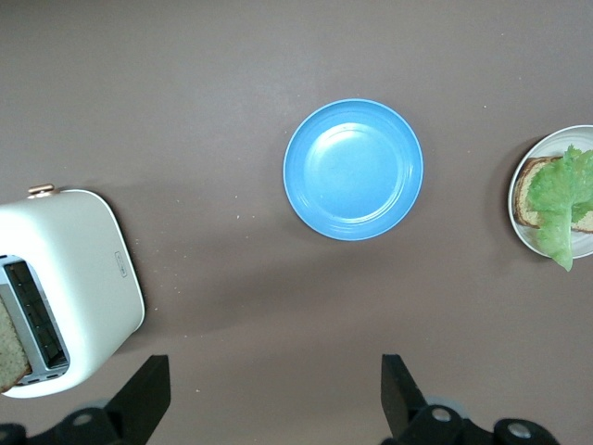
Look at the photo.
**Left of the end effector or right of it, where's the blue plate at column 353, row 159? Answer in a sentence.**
Pretty sure it's right.

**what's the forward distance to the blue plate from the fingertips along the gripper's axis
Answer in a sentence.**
The blue plate is 0.365 m ahead.

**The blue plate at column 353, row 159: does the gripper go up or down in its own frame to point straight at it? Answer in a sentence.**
You'd move up.

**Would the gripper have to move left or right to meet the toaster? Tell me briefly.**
Left!

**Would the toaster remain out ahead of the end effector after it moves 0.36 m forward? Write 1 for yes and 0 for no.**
0

